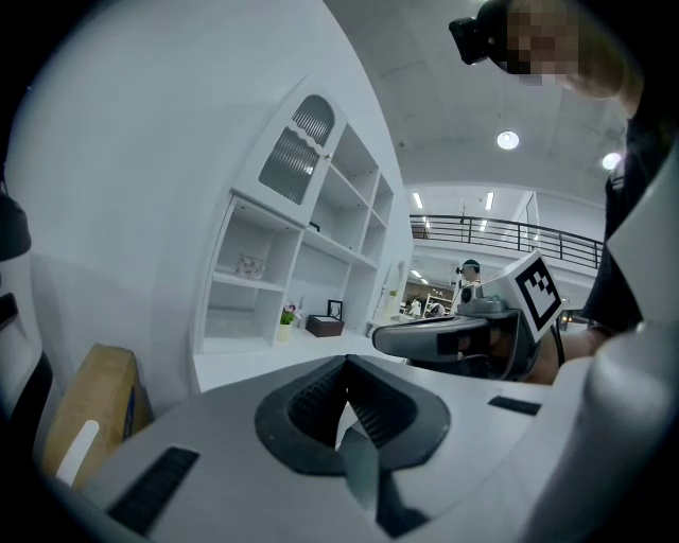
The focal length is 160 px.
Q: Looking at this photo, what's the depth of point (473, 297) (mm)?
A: Roughly 149 mm
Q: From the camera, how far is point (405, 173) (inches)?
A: Roughly 168.2 in
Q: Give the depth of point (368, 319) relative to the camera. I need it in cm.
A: Roughly 123.5 cm
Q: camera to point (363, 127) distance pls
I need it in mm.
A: Roughly 893 mm
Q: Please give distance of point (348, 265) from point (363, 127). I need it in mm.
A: Roughly 1043 mm
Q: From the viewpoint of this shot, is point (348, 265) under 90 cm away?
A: No
